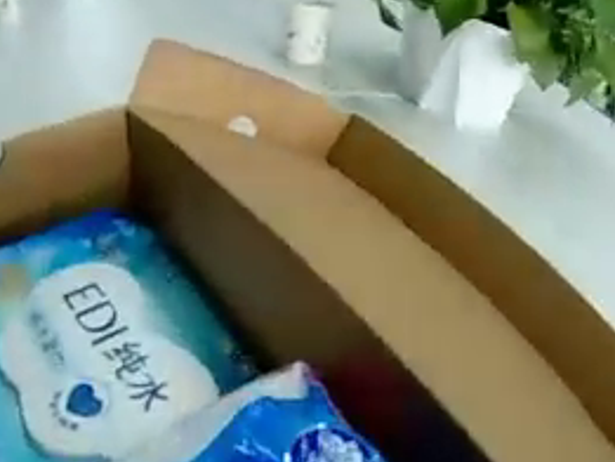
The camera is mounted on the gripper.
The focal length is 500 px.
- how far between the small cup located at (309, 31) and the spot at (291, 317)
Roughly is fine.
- approximately 0.51 m
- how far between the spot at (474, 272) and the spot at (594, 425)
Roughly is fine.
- approximately 0.10 m
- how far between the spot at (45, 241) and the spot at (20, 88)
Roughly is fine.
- approximately 0.37 m
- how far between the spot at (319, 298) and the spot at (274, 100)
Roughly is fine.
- approximately 0.17 m
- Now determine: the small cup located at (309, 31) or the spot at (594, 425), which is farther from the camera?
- the small cup located at (309, 31)
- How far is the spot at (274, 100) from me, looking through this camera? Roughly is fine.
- approximately 0.29 m
